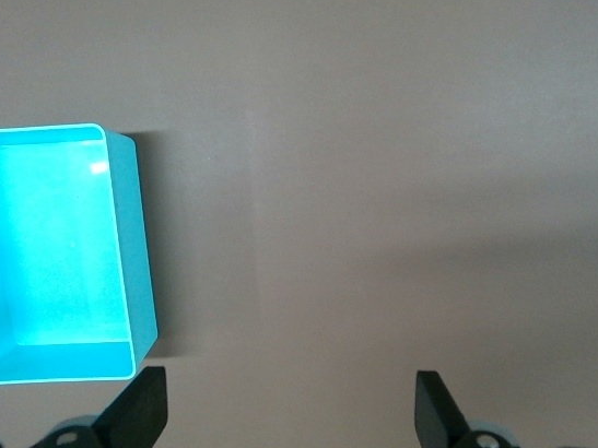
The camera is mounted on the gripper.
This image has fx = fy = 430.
distance from camera to the spot at pixel <321, 396>	0.641 meters
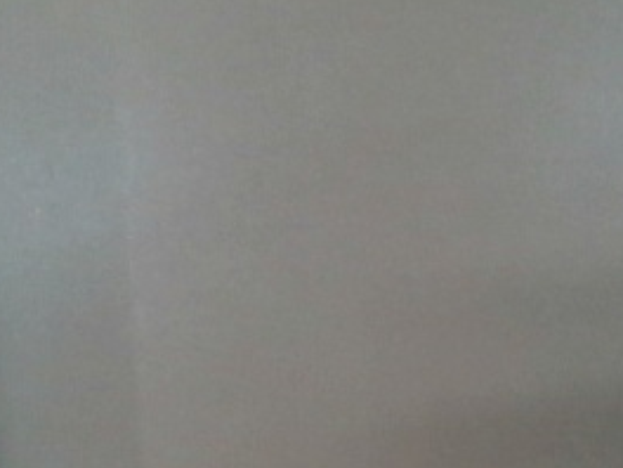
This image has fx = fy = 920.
distance from camera to the spot at pixel <230, 343>	0.607 meters
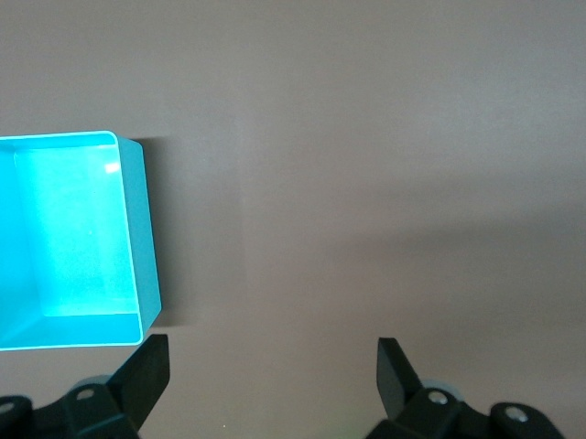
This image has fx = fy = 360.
distance from camera to the spot at pixel <309, 213>	0.603 meters
